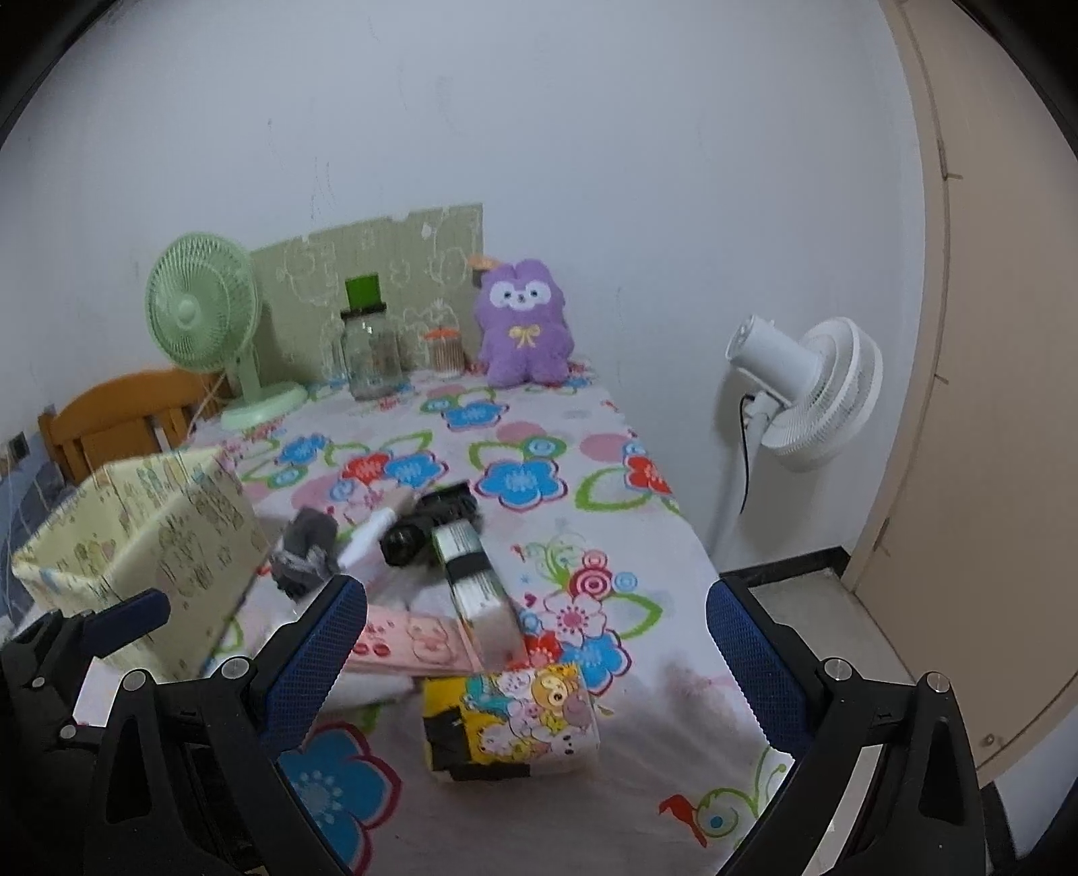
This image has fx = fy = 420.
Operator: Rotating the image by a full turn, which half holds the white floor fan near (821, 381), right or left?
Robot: right
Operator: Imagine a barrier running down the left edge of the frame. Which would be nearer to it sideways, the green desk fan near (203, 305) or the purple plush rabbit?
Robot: the green desk fan
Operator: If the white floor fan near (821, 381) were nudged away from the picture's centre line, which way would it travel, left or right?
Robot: right
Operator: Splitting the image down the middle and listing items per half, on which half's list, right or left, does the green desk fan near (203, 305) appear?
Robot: left
